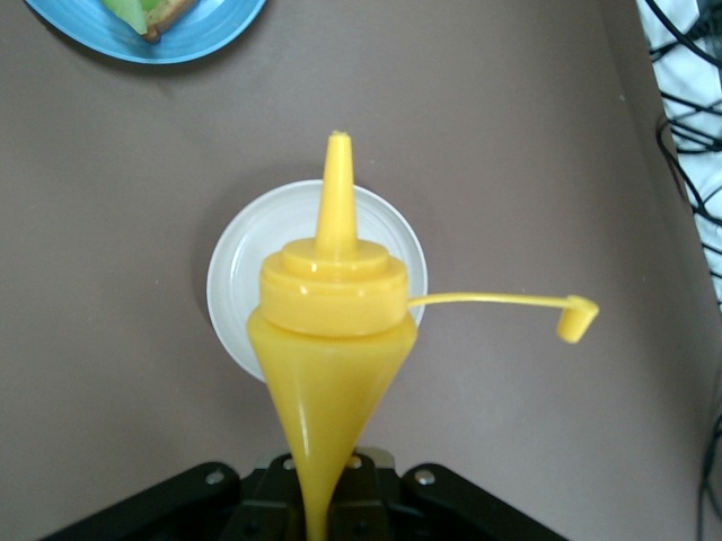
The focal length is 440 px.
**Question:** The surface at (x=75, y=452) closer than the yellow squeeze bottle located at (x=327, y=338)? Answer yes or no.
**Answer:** No.

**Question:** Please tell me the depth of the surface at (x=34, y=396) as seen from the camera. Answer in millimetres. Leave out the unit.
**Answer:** 376

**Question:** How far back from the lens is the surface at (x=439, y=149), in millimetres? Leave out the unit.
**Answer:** 411

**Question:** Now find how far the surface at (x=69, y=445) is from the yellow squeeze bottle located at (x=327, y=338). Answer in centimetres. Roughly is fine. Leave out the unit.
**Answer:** 42

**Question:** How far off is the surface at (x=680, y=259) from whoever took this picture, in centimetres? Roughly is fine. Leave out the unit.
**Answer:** 51

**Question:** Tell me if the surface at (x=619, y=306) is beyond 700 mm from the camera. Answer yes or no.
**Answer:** No.

